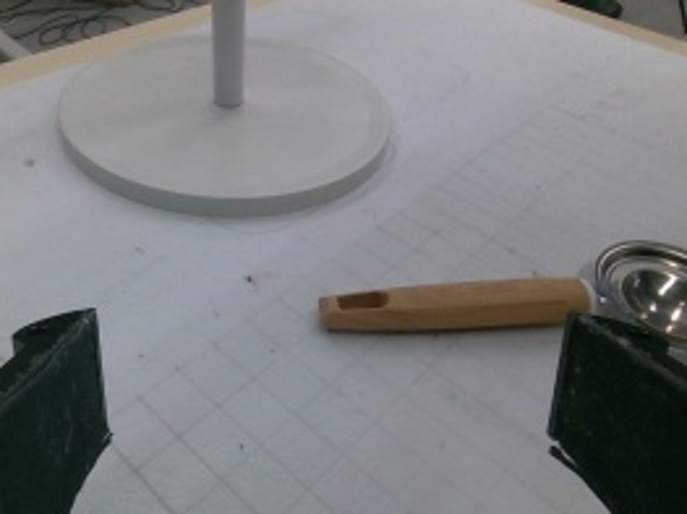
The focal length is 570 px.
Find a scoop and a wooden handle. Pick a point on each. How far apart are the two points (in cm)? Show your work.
Scoop: pixel (656, 288), depth ≈ 27.0 cm
Wooden handle: pixel (526, 301), depth ≈ 24.7 cm
Gap in the image plane ≈ 7.4 cm
Depth gap = 27.0 − 24.7 = 2.3 cm
Total distance = √(gap in the image plane² + depth gap²) = √(7.4² + 2.3²) = 7.7 cm
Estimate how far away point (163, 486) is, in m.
0.20
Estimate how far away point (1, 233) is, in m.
0.28
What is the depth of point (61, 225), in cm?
28.6
